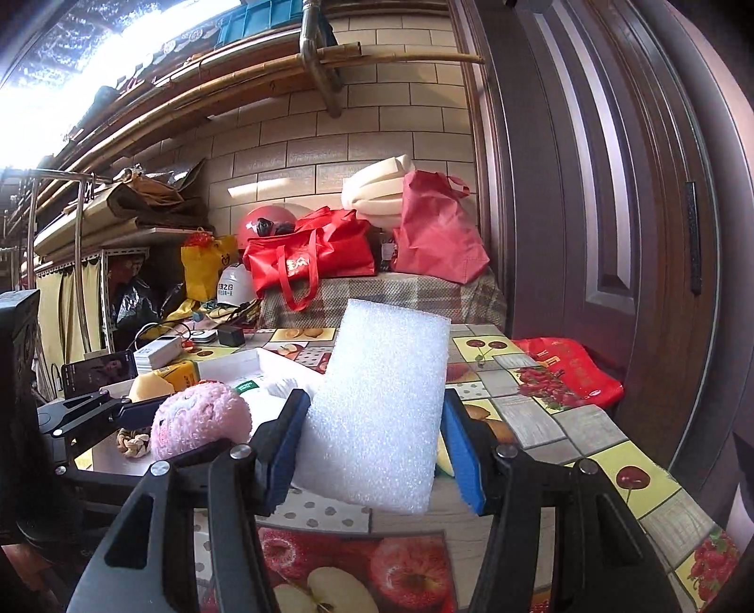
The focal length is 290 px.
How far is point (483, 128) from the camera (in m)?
0.81
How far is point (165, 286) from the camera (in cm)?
103.0
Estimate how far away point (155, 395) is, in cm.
28.1
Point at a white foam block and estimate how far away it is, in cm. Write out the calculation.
Position in the image: (382, 415)
Opposite edges: (315, 393), (441, 418)
Size in pixels = sqrt((441 - 315)^2 + (418 - 393)^2) = 128 px
Real size ≈ 5.0 cm
Depth = focal length * real size / size in pixels = 290 * 5.0 / 128 = 11.3 cm
